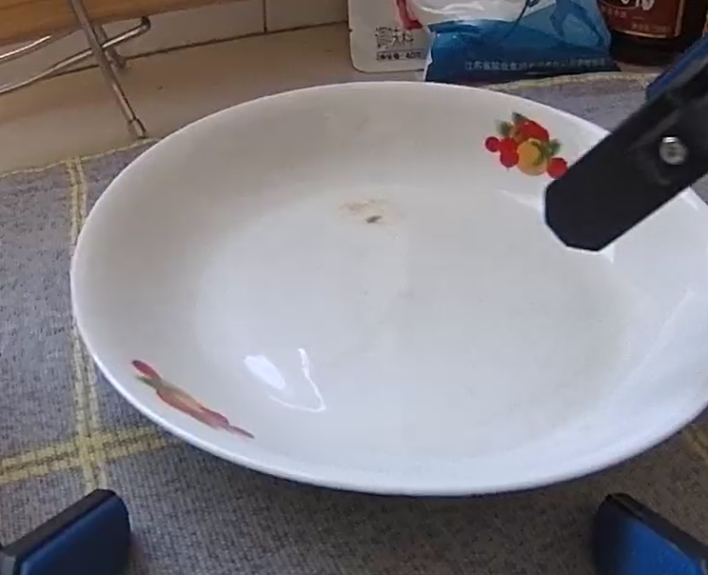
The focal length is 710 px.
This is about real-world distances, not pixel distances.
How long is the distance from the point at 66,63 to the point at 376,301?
0.27 metres

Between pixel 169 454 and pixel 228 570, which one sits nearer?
pixel 228 570

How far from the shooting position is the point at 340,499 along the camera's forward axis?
0.15 metres

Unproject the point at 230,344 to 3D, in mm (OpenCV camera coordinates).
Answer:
(-33, 15, 187)

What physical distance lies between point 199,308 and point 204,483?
5.4 cm

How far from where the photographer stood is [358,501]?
0.15 m

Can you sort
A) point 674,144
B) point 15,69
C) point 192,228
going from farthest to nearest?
point 15,69 → point 192,228 → point 674,144

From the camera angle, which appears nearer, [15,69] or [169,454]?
[169,454]

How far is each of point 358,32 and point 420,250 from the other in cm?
19.3

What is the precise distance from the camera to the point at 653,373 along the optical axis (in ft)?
0.53

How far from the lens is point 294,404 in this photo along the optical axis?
0.563 ft

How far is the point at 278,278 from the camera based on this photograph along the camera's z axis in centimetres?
21.0

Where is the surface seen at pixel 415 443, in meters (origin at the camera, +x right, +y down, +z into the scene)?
(0.014, 0.036, 0.161)

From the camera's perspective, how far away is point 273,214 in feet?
0.76

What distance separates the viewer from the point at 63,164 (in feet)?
0.92

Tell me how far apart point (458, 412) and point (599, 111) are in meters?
0.21

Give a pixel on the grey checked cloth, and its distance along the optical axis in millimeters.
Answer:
(8, 264), 225 millimeters

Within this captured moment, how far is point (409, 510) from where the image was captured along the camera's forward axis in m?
0.15
